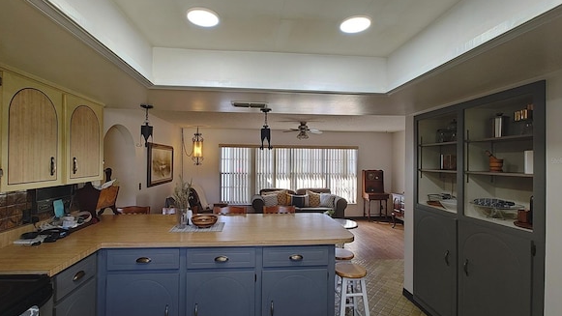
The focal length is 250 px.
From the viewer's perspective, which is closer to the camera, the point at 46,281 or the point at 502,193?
the point at 46,281

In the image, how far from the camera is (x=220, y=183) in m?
6.69

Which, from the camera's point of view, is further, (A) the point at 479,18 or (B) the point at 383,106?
(B) the point at 383,106

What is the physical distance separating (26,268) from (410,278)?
337 centimetres

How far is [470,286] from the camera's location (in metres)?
2.14

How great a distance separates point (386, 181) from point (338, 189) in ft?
4.69

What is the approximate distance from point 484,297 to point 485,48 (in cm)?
189

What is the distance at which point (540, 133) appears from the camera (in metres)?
1.65

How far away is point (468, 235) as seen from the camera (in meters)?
2.19

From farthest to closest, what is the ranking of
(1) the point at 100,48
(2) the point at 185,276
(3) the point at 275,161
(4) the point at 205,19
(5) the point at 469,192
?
(3) the point at 275,161 → (5) the point at 469,192 → (2) the point at 185,276 → (4) the point at 205,19 → (1) the point at 100,48

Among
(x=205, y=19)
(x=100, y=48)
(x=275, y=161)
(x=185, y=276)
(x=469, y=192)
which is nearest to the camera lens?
(x=100, y=48)

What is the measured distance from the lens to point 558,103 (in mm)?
1585

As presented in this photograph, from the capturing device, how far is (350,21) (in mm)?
1496

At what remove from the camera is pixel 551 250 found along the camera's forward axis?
161 cm

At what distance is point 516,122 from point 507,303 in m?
1.43

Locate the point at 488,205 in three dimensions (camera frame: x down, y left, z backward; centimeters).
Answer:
(40, -173, -217)

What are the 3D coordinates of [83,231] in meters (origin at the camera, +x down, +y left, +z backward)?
(0.63, 1.68, -2.09)

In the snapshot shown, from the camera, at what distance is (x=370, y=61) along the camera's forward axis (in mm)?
2071

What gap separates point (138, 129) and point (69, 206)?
190 cm

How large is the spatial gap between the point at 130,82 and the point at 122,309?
5.47ft

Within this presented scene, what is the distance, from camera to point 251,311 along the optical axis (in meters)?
1.89

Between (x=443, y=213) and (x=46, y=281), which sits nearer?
(x=46, y=281)

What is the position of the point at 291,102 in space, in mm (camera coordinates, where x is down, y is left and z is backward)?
(-527, -98, -2430)
